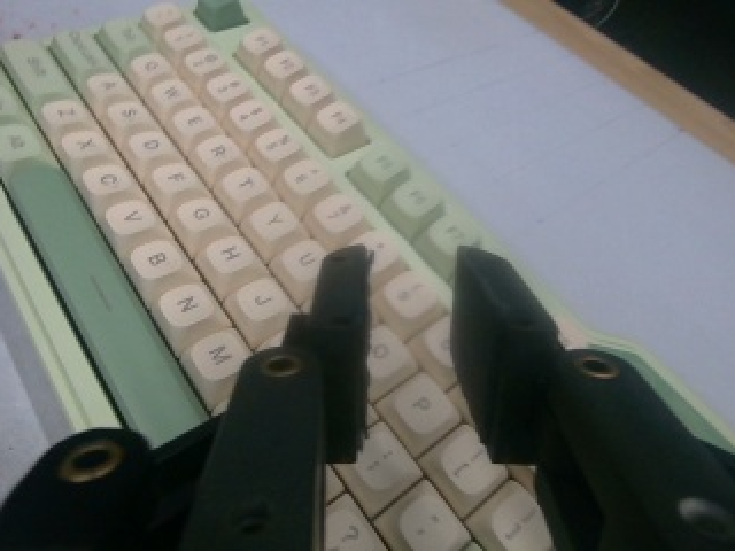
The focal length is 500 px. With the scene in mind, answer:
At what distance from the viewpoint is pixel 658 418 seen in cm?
6.1

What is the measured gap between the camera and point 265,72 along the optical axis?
205mm

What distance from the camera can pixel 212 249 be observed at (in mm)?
154

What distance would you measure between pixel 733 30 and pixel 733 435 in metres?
1.555

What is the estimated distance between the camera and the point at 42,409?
0.147m

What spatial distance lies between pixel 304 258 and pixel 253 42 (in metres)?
0.113

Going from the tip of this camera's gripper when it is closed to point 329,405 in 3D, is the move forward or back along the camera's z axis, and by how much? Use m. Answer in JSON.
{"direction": "back", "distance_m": 0.030}

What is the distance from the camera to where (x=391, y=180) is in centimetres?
17.7

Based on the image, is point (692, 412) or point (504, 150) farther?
point (504, 150)

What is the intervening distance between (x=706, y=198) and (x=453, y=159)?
14.5 centimetres

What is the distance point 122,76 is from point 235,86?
0.047 m

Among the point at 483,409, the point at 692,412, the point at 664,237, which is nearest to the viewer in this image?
the point at 483,409

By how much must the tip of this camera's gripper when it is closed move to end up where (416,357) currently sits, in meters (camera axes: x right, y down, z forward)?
(0.005, 0.017, 0.034)

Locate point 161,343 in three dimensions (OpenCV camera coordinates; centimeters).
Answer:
(-5.7, 1.9, 13.9)

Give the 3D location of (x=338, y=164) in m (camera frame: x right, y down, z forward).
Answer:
(-0.011, -0.042, 0.189)

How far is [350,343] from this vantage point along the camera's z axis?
8.0cm

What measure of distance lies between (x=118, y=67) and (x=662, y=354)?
0.822 feet

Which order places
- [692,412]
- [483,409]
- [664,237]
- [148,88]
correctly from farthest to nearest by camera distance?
1. [664,237]
2. [148,88]
3. [692,412]
4. [483,409]

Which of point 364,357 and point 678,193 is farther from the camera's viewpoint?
point 678,193

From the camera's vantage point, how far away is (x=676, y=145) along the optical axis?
0.295 meters

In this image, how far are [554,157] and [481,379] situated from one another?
8.45 inches

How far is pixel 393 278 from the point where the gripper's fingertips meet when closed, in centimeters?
4.4

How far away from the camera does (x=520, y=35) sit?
1.117 feet

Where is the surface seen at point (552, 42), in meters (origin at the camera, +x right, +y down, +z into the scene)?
(0.129, -0.162, 0.345)

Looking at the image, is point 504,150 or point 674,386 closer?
point 674,386

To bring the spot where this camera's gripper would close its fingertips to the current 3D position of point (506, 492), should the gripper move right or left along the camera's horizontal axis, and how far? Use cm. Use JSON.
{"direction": "right", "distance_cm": 2.6}

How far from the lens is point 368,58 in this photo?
290 mm
